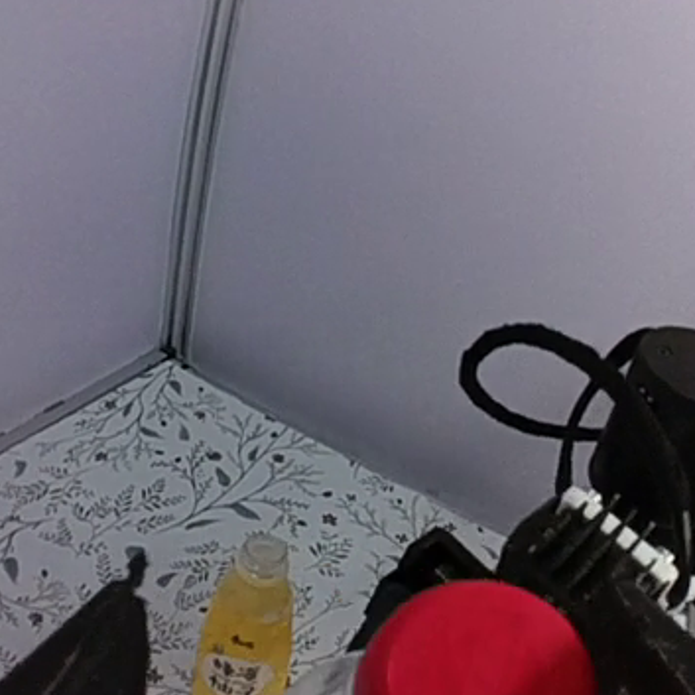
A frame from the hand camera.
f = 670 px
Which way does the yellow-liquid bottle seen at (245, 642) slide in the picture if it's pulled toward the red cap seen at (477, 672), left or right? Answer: Right.
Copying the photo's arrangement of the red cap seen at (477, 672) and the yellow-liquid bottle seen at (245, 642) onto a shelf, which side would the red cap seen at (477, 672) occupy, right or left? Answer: Right.
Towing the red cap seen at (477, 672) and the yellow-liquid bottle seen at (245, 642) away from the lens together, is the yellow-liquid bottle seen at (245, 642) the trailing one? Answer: No.
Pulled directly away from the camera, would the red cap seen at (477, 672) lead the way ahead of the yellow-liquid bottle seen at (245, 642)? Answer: No.
